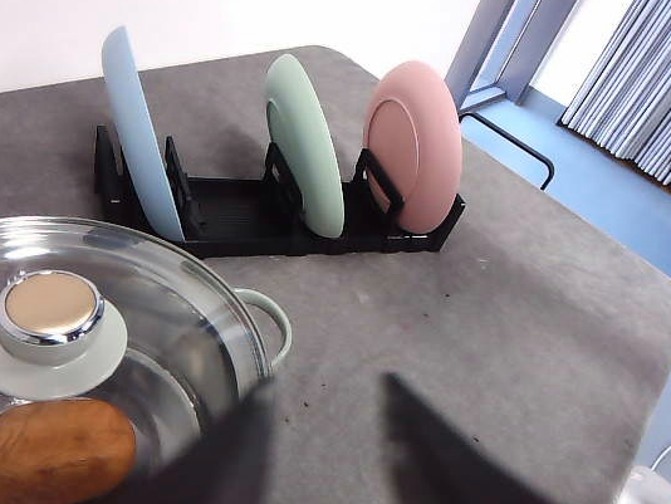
From the viewpoint of this photo, pixel (233, 353) is 0.36 metres away.
The depth of pixel (533, 356) is 0.65 metres.
In this photo, of pixel (416, 21) and pixel (107, 158), the one closer to the camera is pixel (107, 158).
From the lens, pixel (398, 201) is about 0.66 metres away.
